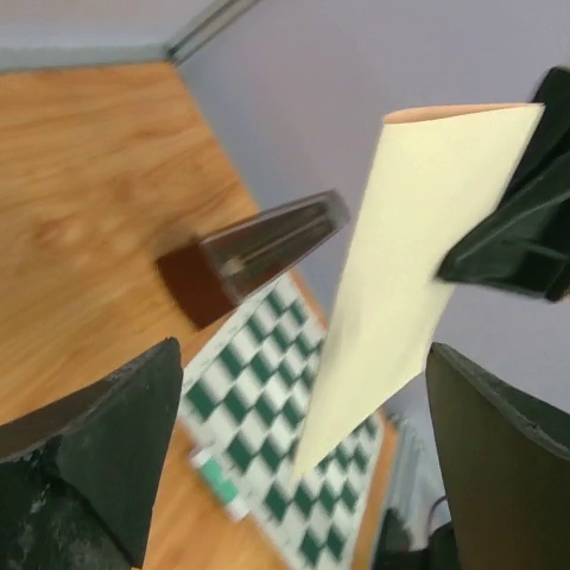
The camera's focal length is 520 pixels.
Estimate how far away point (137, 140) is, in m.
0.608
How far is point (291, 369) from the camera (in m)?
0.693
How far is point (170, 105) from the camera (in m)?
0.695
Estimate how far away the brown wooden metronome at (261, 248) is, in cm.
55.5
